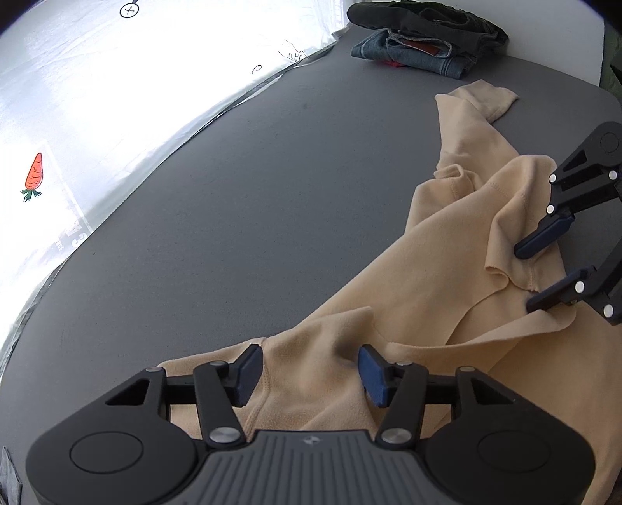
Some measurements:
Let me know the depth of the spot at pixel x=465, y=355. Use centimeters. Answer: 14.2 centimeters
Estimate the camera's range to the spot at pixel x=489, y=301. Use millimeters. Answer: 157 millimeters
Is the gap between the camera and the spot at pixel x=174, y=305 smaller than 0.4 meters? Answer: yes
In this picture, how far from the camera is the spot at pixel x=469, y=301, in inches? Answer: 6.2 inches
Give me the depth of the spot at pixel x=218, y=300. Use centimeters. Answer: 24.1 centimeters
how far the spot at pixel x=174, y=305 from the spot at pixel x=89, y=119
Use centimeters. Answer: 32.0 centimeters
